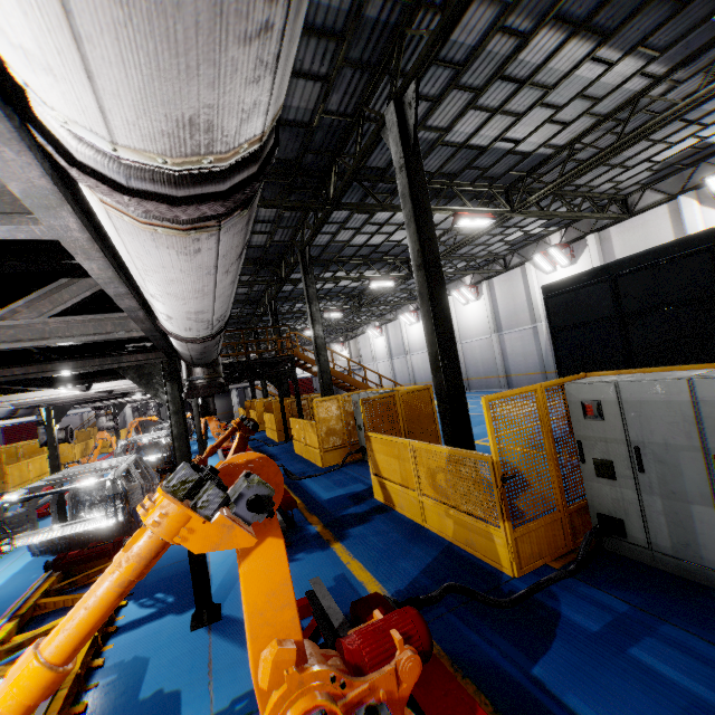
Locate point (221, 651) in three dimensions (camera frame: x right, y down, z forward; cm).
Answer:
(-151, 328, 398)

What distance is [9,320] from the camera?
8.70 feet

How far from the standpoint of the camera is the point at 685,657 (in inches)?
117

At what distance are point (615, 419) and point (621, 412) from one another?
0.37ft

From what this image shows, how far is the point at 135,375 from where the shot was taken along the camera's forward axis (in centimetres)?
464

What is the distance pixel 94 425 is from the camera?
142ft

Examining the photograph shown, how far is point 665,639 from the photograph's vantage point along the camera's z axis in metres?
3.19

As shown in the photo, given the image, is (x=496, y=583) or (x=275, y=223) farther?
(x=275, y=223)

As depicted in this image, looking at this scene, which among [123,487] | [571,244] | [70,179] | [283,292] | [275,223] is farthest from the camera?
[283,292]

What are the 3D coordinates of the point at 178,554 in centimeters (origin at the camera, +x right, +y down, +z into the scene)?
(-341, 374, 679)

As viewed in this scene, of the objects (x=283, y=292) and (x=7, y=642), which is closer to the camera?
(x=7, y=642)

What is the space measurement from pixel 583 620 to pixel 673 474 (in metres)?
1.80

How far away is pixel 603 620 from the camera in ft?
11.5

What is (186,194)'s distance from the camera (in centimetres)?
79

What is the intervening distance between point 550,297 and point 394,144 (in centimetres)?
663

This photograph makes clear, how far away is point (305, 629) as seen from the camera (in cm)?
386

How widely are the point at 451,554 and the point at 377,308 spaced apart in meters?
31.9

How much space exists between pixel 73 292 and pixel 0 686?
246cm

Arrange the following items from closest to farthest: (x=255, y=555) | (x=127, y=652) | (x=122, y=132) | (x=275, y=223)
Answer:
1. (x=122, y=132)
2. (x=255, y=555)
3. (x=127, y=652)
4. (x=275, y=223)

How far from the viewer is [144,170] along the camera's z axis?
729 mm

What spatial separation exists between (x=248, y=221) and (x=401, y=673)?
8.00ft

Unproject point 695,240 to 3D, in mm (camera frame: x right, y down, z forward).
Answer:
(7046, -2434, 7453)
